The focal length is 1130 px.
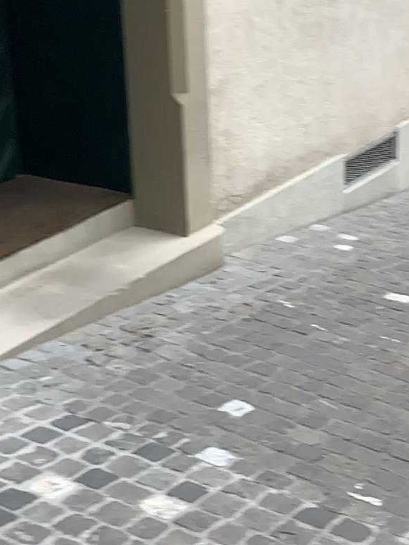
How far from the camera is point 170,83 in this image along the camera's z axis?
482 cm

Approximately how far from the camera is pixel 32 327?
4220 mm

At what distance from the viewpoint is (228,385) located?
392cm

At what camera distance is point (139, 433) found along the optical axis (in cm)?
353

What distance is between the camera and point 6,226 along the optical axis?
491 cm

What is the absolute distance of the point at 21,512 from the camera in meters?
3.03
